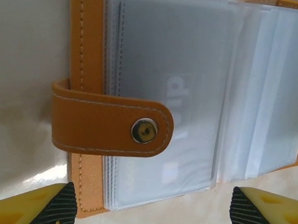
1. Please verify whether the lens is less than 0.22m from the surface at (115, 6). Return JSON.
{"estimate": true}
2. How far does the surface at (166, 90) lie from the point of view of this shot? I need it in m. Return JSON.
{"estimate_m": 0.109}
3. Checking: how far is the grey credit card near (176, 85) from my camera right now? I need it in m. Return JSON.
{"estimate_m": 0.110}
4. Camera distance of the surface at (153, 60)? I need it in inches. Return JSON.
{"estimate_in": 4.0}
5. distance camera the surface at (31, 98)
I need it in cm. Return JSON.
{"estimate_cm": 9.6}
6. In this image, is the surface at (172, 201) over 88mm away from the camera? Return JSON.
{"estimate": true}
